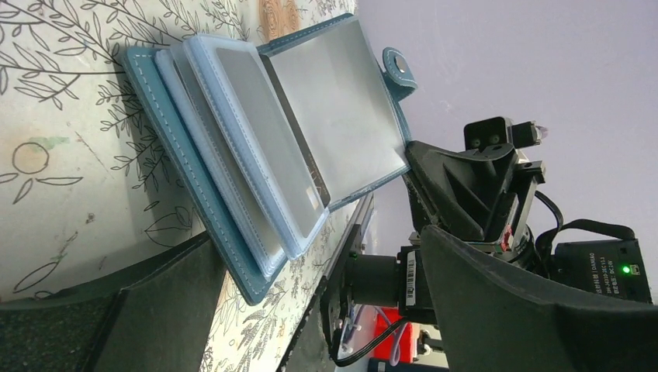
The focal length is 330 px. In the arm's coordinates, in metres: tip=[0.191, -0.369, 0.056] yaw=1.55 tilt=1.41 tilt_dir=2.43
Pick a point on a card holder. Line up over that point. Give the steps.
Card holder: pixel (261, 236)
Spot straight below the gripper: (309, 230)
Error right in the picture ≈ -0.019 m
Error up in the picture ≈ 0.000 m
Picture right, in the arm's axes = (cos(yaw), sin(yaw)) = (cos(1.55), sin(1.55)) = (0.021, 1.000)
Picture up, in the arm's axes = (-sin(yaw), cos(yaw)) = (-1.000, 0.021)
Move = error right · picture right + error up · picture up = -0.019 · (0.021, 1.000) + 0.000 · (-1.000, 0.021) = (0.000, -0.019) m
Goal = tip + move = (0.191, -0.369) + (0.000, -0.019) = (0.191, -0.388) m
Length of the move = √(0.000² + (-0.019)²) = 0.019 m
Lined up before the move (within 0.02 m)? 0.019 < 0.02, so yes
